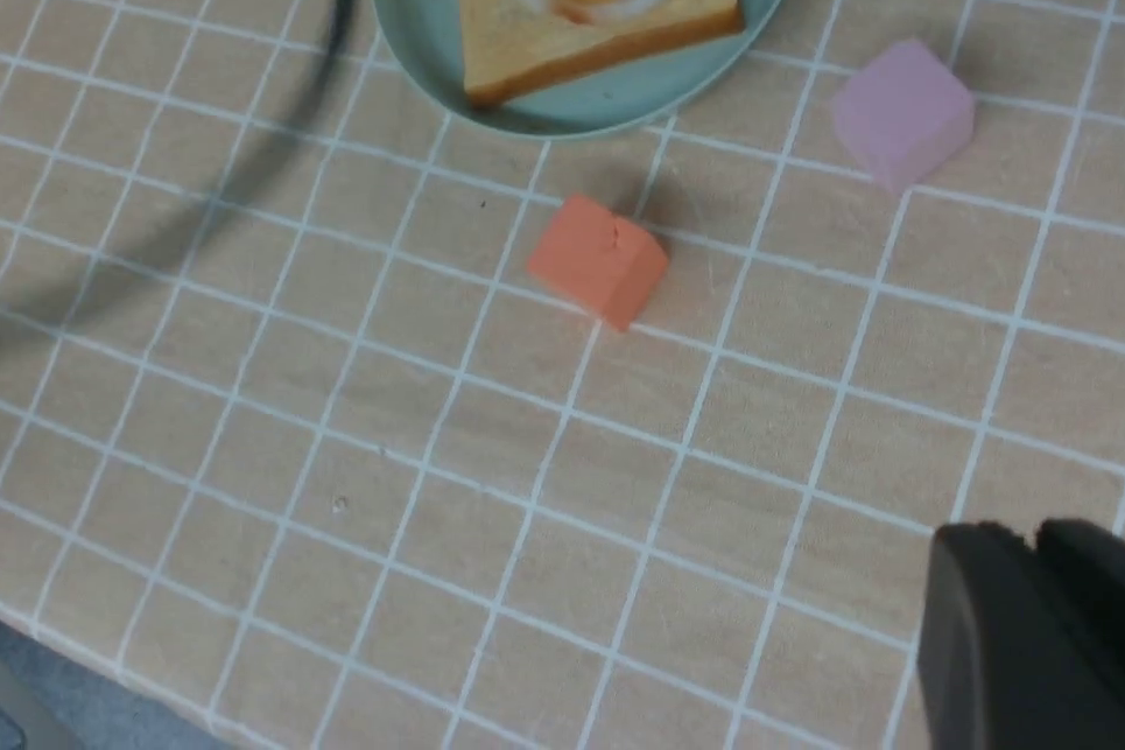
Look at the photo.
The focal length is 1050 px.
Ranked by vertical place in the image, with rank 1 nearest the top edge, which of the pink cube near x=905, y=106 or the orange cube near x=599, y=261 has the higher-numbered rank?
the orange cube

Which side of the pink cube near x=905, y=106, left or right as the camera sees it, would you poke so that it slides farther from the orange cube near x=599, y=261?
left

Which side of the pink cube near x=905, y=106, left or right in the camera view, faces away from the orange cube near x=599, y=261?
right

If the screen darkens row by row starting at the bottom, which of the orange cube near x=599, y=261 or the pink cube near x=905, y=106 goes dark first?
the orange cube

